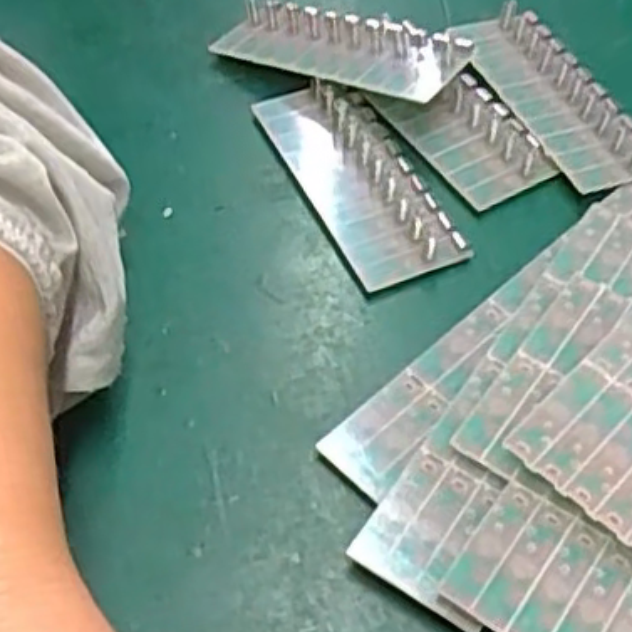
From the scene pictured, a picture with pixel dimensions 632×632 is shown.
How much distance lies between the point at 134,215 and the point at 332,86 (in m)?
0.07

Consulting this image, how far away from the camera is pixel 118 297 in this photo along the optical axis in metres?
0.22

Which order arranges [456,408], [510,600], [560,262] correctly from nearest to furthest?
[510,600], [456,408], [560,262]

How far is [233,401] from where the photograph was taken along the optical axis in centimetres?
25.1

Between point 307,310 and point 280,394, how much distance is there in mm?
27

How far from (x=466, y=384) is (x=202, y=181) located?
0.336 feet

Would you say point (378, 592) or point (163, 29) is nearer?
point (378, 592)

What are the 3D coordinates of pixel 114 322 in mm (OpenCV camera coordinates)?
(-45, 2, 224)

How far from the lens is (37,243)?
0.652ft

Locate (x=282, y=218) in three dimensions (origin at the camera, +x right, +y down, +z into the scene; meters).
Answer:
(-0.010, -0.028, 0.289)

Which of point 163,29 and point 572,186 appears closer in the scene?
point 572,186

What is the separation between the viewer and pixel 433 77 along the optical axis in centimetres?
30.8

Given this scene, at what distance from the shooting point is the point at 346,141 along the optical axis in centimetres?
30.2

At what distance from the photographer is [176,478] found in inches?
9.39

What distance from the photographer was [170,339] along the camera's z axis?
0.26m

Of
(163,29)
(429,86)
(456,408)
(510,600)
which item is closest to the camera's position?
(510,600)

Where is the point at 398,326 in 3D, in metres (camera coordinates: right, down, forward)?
(0.021, 0.003, 0.267)

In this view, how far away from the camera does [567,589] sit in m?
0.21

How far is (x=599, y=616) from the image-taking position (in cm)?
21.0

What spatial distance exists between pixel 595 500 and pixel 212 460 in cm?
8.8

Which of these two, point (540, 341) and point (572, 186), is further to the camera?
point (572, 186)

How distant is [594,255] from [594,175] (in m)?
0.03

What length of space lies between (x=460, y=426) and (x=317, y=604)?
5.3cm
